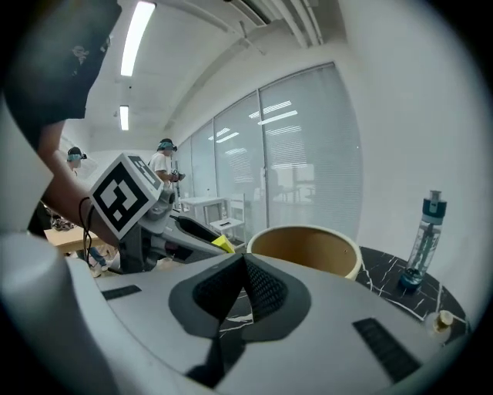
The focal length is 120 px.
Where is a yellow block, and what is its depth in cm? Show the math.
Position in the image: (221, 241)
Edge pixels: (216, 238), (233, 248)
Span in the image = √((233 - 216)² + (248 - 238)²) = 20 px
Actual span ≈ 3.1 cm
Distance from the camera = focal length · actual span / span in the image = 120 · 3.1 / 20 = 18.6 cm
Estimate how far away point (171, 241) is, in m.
0.117
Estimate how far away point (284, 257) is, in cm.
25.0
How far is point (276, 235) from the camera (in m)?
0.247
